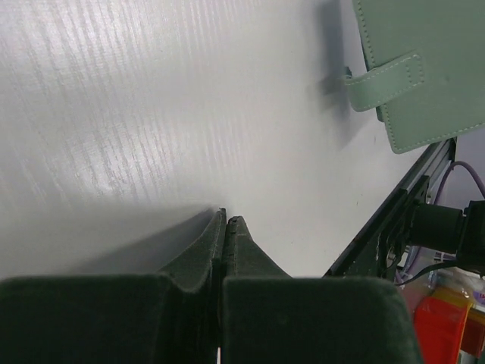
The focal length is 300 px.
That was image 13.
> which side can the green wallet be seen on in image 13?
right
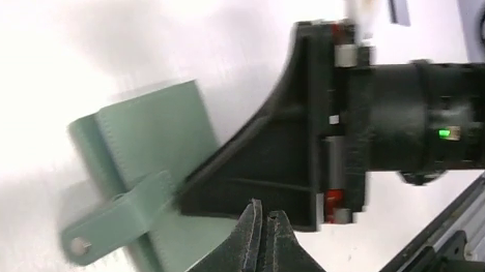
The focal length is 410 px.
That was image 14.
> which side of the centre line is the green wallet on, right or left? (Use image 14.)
left
